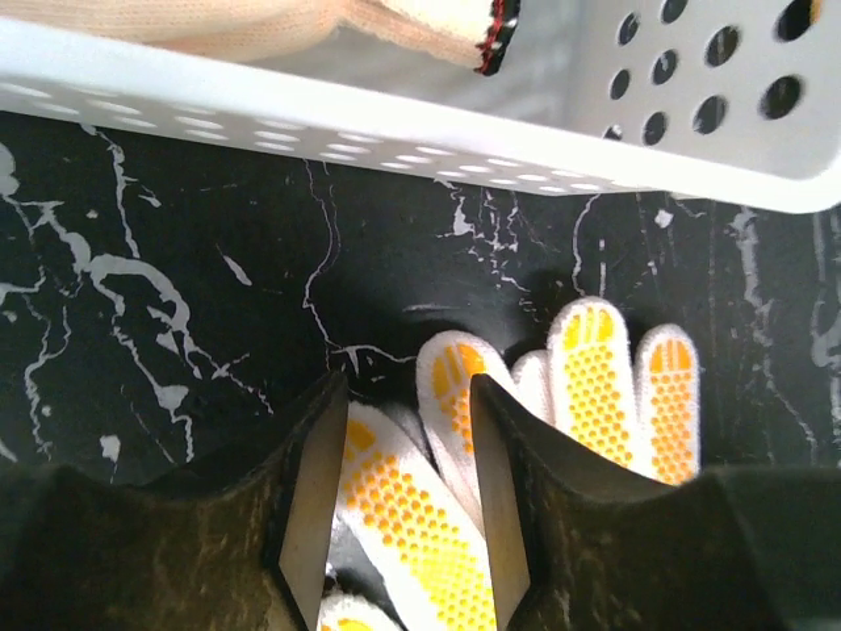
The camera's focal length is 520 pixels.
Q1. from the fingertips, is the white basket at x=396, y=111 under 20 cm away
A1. Yes

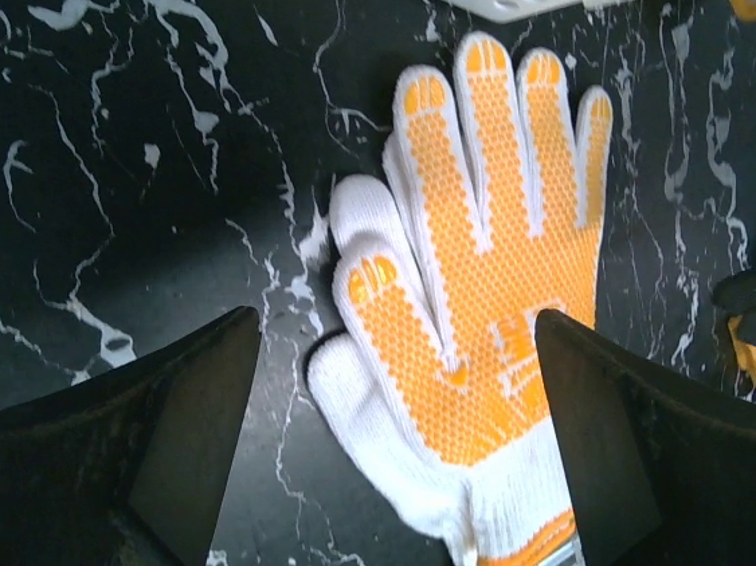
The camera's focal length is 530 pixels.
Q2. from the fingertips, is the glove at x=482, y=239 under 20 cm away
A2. Yes

